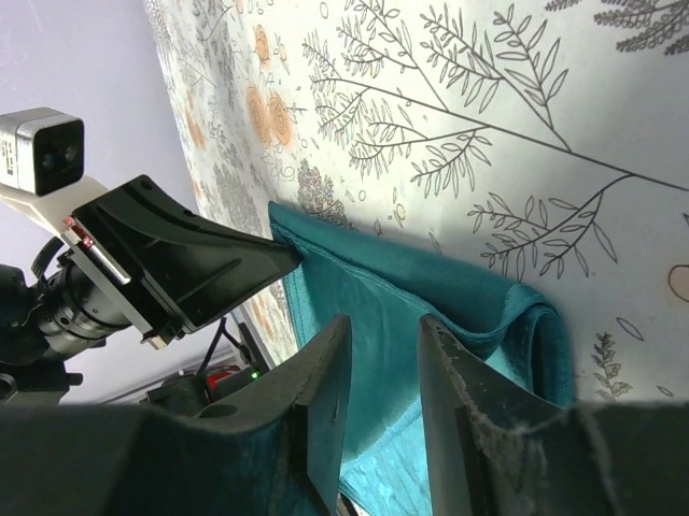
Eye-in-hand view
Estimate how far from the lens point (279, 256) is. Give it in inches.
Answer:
11.7
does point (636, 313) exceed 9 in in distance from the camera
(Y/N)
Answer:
N
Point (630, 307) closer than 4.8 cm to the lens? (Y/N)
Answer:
N
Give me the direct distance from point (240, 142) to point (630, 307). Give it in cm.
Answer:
31.7
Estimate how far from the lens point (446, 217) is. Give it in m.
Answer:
0.149
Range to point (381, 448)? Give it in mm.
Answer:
276
